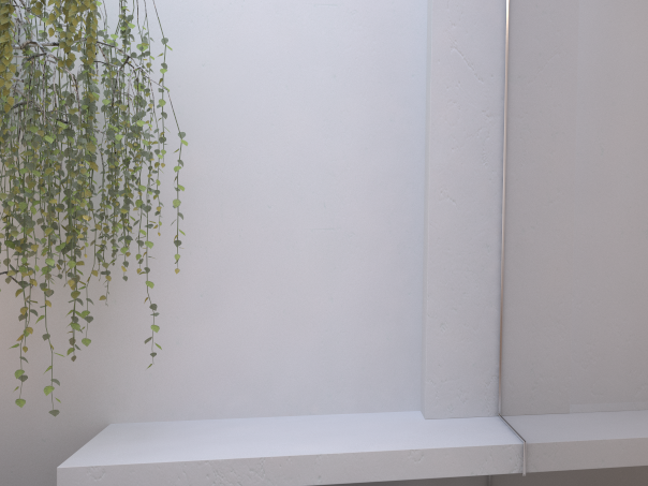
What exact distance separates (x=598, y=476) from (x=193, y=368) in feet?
6.40

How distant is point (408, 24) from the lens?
12.1 ft

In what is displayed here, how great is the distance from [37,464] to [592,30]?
8.57 feet

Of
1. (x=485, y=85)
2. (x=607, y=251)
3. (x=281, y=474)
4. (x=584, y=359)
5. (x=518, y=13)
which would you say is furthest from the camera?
(x=485, y=85)

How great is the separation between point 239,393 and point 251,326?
26cm

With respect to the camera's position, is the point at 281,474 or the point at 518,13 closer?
the point at 281,474

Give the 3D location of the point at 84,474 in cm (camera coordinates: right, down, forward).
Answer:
(-70, 71, 302)

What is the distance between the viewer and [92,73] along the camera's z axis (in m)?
3.47

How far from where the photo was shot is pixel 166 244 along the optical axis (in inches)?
146

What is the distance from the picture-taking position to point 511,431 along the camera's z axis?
320cm

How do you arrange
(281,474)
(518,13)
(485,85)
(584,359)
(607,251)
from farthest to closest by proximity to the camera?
1. (485,85)
2. (518,13)
3. (281,474)
4. (584,359)
5. (607,251)

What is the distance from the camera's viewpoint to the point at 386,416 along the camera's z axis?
3.60 meters

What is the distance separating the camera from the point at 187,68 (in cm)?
370

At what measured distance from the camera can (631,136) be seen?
1933 millimetres

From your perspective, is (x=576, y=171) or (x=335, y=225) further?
(x=335, y=225)

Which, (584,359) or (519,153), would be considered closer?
(584,359)

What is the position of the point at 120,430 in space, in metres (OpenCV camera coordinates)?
(-0.70, 0.69, 3.56)

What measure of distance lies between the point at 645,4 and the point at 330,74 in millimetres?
1951

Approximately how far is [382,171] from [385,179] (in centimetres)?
4

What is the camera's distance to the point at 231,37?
370 cm

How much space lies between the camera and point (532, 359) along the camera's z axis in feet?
9.53

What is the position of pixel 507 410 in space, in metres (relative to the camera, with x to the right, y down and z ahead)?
(0.68, 0.63, 3.32)

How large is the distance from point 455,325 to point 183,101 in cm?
135
